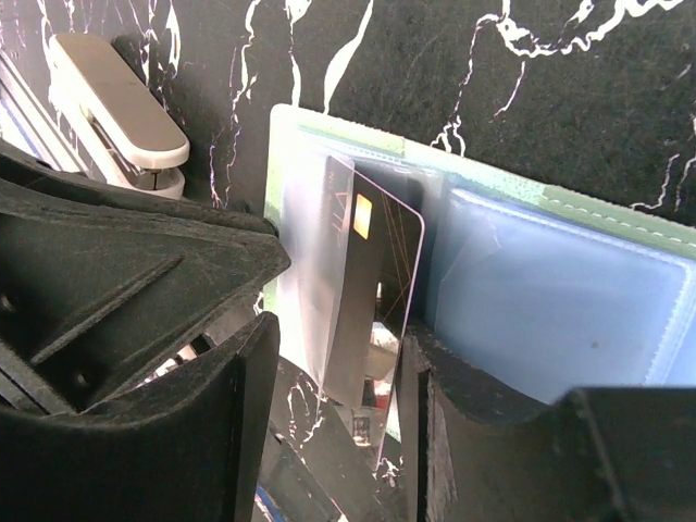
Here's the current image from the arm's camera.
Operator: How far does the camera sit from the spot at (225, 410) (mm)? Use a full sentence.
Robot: From the lens, the spot at (225, 410) is about 89 mm away.
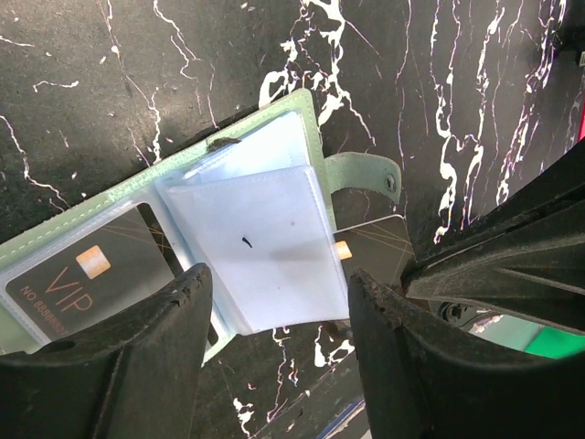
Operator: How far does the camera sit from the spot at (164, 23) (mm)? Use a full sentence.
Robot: From the lens, the spot at (164, 23) is about 137 mm away.
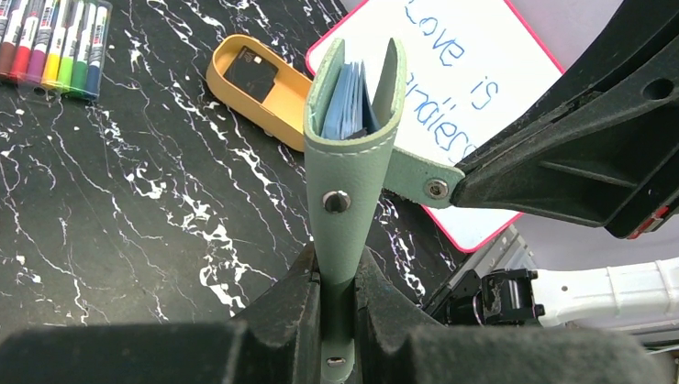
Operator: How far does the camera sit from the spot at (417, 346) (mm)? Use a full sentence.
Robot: From the lens, the spot at (417, 346) is about 38 mm away.
